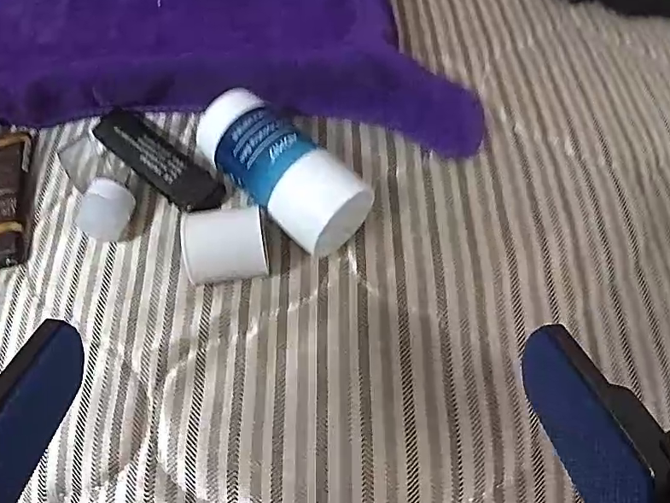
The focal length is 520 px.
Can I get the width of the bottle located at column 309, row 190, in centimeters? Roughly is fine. 3 centimeters
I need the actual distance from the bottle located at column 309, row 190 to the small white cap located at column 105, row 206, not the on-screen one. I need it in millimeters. 91 millimeters
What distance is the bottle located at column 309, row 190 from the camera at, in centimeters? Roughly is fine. 19 centimeters
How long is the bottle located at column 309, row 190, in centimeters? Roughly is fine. 8 centimeters
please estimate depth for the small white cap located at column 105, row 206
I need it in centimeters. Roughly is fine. 22 centimeters
